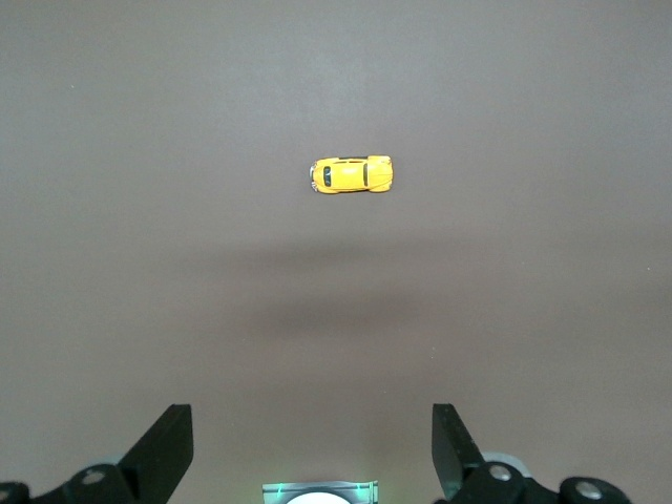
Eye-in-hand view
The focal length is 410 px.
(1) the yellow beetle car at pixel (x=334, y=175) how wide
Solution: Roughly 4.5 cm.
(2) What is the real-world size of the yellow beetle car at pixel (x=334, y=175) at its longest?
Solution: Roughly 10.8 cm.
